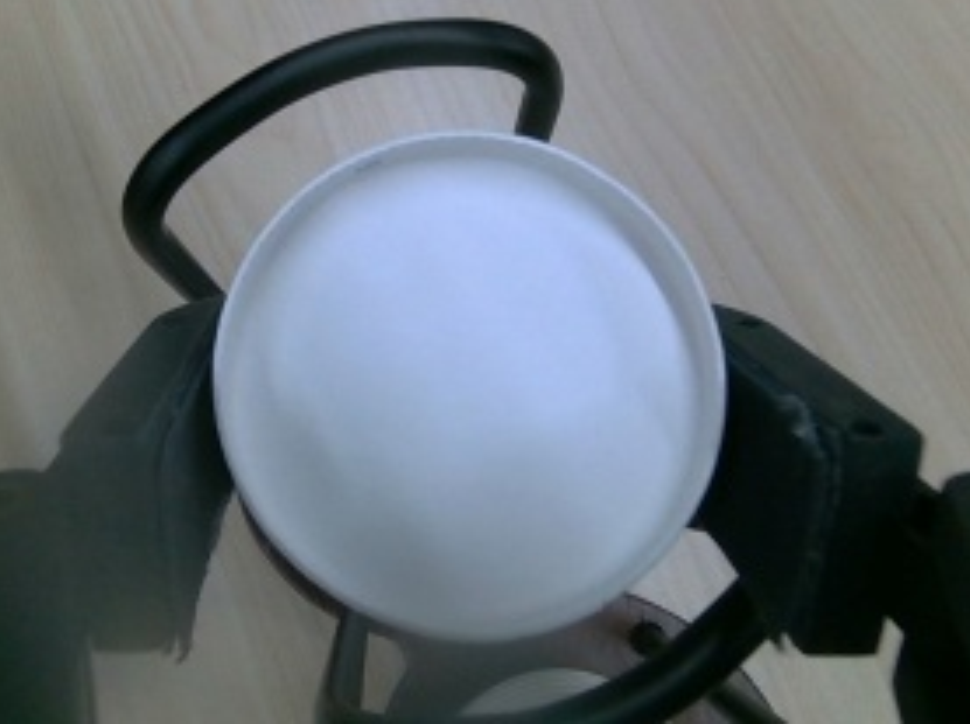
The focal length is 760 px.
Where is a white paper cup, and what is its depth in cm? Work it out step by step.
Position in the image: (470, 365)
Opposite edges: (215, 386), (723, 386)
Apparent span = 723 - 215 = 508 px
Real span ~ 5.1 cm
Depth = focal length * real span / apparent span = 760 * 5.1 / 508 = 7.6 cm
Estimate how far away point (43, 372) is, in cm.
22.6
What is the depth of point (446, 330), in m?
0.077
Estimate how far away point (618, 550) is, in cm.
7.2
